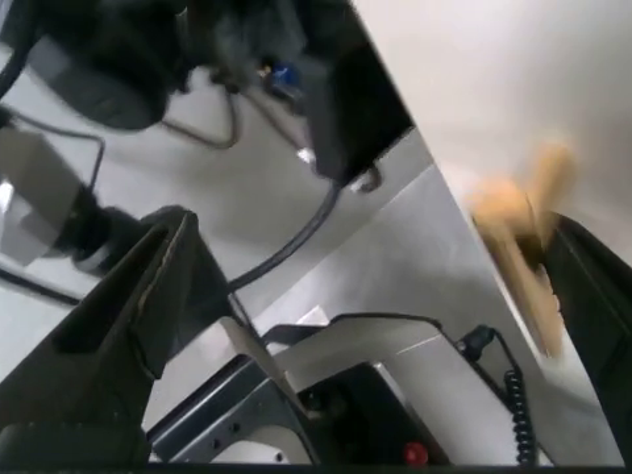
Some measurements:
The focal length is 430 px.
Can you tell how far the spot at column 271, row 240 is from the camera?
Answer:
91.8 cm
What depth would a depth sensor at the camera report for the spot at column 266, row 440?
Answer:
39.8 cm
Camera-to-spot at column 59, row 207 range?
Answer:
40.8 cm
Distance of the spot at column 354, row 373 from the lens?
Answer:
60.5 cm
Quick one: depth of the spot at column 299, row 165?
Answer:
81.9 cm
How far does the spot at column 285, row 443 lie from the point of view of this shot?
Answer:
39.4 cm
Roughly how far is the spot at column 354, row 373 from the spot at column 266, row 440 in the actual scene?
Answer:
23.0 cm
